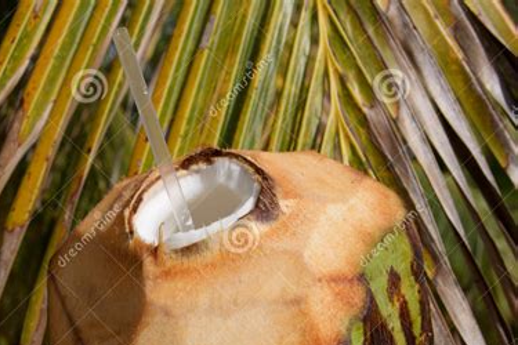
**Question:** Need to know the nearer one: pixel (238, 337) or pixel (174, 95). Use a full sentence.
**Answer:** Between pixel (238, 337) and pixel (174, 95), the one closer to the camera is pixel (238, 337).

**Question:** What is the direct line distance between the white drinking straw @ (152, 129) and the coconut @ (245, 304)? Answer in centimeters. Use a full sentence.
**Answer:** Measured point to point, the white drinking straw @ (152, 129) and the coconut @ (245, 304) are 11.1 centimetres apart.

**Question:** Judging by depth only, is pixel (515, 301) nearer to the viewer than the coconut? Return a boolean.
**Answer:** False

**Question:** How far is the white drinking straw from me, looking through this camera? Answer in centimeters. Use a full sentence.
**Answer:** The white drinking straw has a depth from the camera of 77.6 centimetres.

